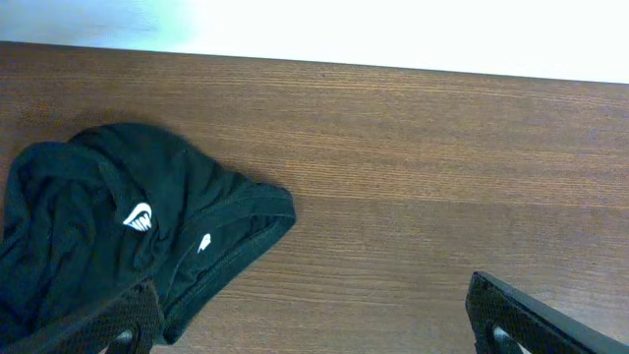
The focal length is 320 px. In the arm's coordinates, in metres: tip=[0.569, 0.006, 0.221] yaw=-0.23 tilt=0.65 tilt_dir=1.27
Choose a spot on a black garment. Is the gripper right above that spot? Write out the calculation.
Black garment: pixel (128, 210)
Where the gripper would land: (301, 255)
Gap right in the picture ≈ -0.156 m
Gap up in the picture ≈ 0.038 m
Picture right, in the arm's axes = (cos(yaw), sin(yaw)) = (cos(-0.23), sin(-0.23)) = (0.974, -0.228)
Picture up, in the arm's axes = (-sin(yaw), cos(yaw)) = (0.228, 0.974)
Move = gap right × picture right + gap up × picture up = -0.156 × (0.974, -0.228) + 0.038 × (0.228, 0.974) = (-0.143, 0.073) m
New position = tip + move = (0.569, 0.006) + (-0.143, 0.073) = (0.426, 0.079) m
Length of the move = √((-0.143)² + 0.073²) = 0.161 m
Lined up (within 0.02 m)? 0.161 ≥ 0.02, so no
